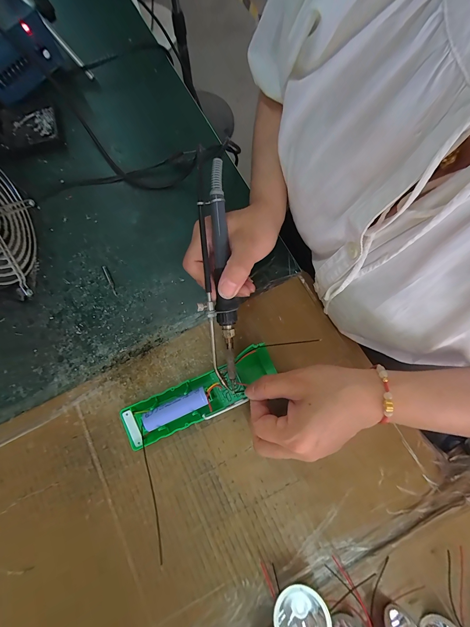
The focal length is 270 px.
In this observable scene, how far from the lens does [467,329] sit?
0.181 meters

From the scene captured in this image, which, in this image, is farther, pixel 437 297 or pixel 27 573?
pixel 27 573

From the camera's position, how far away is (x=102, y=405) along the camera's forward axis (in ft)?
0.926

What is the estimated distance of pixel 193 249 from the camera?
24.7cm

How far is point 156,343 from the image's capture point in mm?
305

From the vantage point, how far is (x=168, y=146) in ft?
1.833

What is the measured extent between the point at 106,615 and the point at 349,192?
410 mm

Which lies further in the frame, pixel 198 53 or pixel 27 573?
pixel 198 53

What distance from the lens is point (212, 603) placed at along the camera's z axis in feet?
0.785

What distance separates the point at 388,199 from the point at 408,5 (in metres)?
0.094

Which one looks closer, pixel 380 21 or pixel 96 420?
pixel 380 21

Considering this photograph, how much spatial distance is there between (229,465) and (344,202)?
263 mm

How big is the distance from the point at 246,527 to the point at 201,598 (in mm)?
67

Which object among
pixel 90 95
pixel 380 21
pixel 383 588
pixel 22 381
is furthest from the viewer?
pixel 90 95

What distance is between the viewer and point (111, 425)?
27.8 cm

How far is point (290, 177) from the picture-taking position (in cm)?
26.0

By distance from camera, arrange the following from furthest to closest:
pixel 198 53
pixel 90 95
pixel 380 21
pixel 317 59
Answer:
pixel 198 53, pixel 90 95, pixel 317 59, pixel 380 21

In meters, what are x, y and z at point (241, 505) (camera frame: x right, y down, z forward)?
(0.006, 0.184, 0.261)

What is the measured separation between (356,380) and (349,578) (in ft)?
0.589

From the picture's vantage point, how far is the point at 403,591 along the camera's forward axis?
0.229 m

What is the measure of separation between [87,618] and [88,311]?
28.1 cm

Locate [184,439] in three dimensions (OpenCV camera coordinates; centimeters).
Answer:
(-5.1, 12.8, 27.6)

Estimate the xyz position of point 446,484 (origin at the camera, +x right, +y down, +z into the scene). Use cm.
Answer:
(19.9, 16.1, 25.5)
